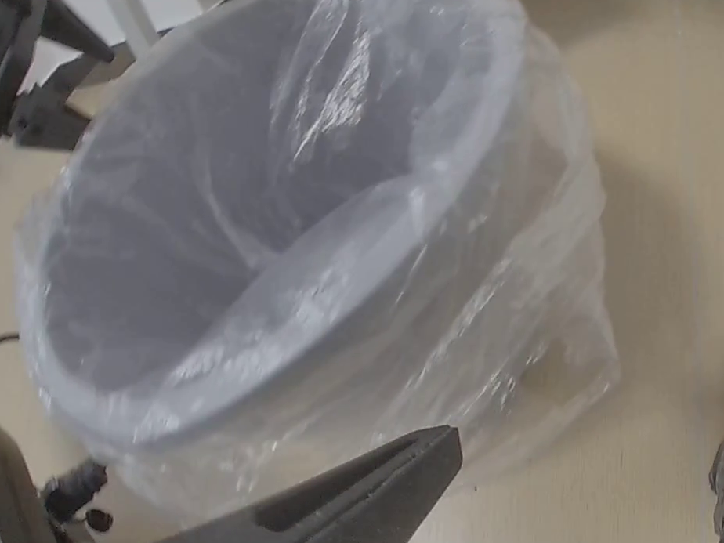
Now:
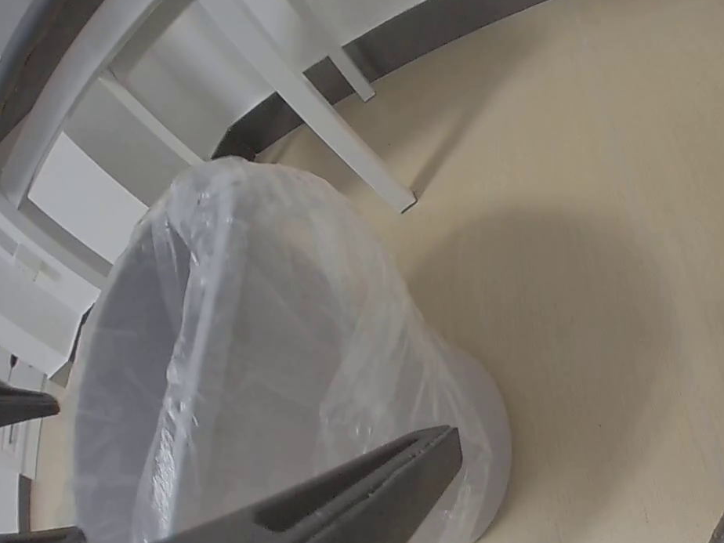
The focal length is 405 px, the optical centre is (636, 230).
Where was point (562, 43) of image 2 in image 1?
[657, 24]
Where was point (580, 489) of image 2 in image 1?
[566, 414]
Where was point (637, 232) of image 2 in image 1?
[683, 213]
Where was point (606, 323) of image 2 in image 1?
[634, 277]
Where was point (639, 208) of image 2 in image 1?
[690, 194]
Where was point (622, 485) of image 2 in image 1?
[607, 423]
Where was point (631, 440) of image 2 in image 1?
[628, 386]
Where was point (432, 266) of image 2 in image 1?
hidden
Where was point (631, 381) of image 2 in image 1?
[642, 335]
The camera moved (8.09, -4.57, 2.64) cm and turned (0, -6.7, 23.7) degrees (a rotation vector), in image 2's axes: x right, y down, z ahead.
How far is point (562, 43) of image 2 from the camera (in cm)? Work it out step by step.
Match in image 1: (657, 24)
Lens distortion: too large to triangulate
Estimated depth ~ 58.7 cm
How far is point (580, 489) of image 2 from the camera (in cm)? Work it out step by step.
Match in image 1: (566, 414)
Lens distortion: too large to triangulate
Estimated depth ~ 26.2 cm
